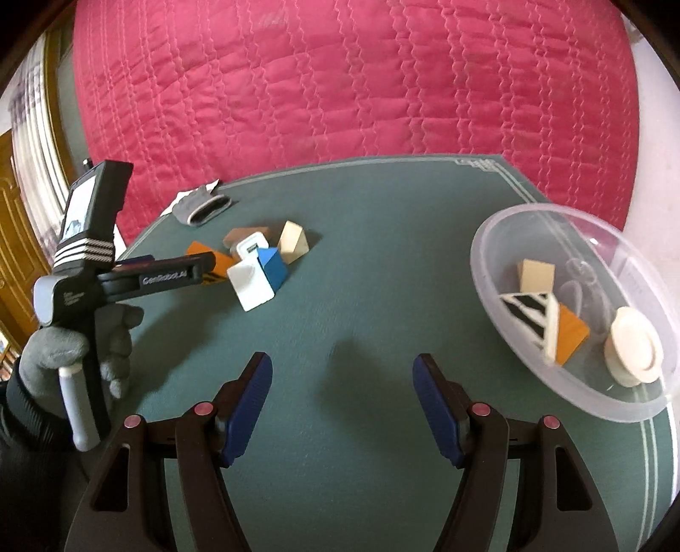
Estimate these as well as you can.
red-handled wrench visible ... No.
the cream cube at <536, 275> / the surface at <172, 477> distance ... 31 cm.
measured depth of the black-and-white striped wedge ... 12 cm.
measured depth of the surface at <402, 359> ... 16 cm.
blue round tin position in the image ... No blue round tin in this image.
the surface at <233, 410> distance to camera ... 7 cm.
